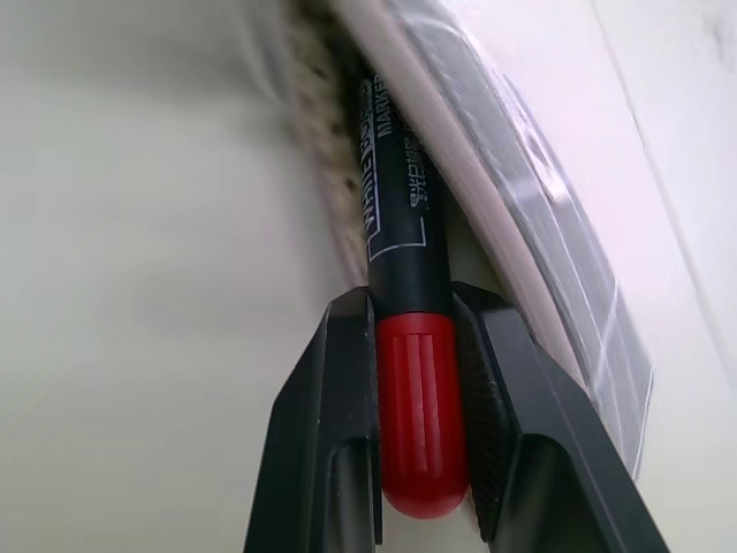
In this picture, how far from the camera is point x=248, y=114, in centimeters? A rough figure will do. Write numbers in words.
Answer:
thirteen centimetres
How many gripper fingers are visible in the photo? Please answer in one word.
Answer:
Two
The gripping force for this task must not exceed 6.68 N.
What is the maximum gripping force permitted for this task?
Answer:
The maximum permitted gripping force is 6.68 N.
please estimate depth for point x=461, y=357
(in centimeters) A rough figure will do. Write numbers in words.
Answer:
eight centimetres
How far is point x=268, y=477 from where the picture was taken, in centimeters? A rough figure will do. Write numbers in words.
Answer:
six centimetres
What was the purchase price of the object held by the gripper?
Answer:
Cannot be determined from the photo.
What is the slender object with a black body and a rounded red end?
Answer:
A whiteboard marker.
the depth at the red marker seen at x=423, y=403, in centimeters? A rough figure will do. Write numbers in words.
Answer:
eight centimetres
